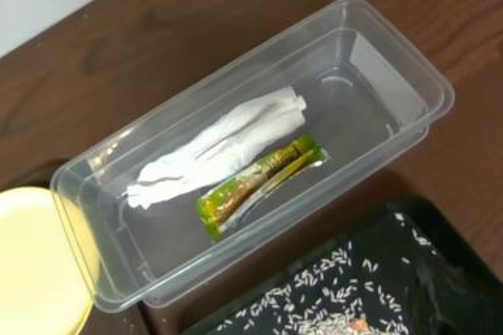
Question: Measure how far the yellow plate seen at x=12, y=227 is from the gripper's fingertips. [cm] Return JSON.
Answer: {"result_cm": 43.3}

